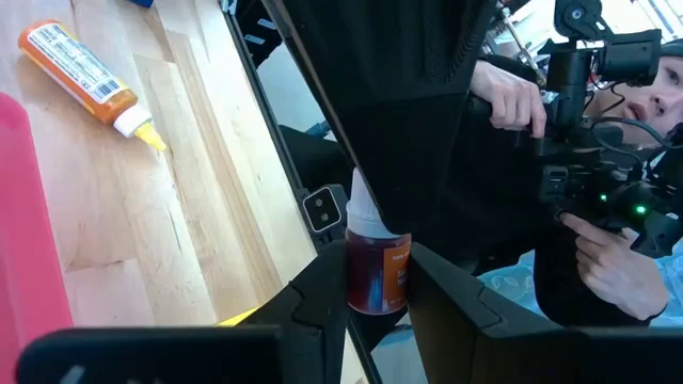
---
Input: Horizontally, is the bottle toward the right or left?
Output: Left
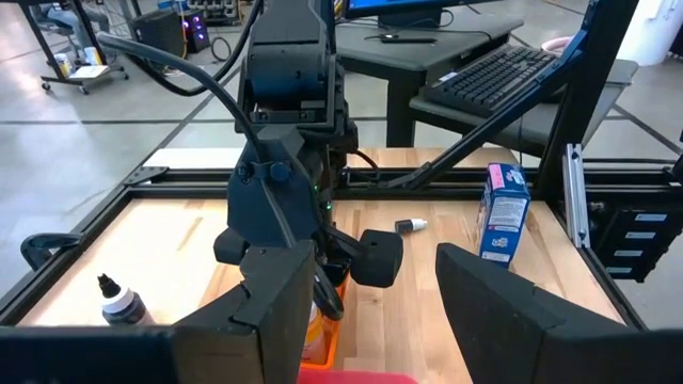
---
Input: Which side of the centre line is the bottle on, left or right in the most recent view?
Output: Left
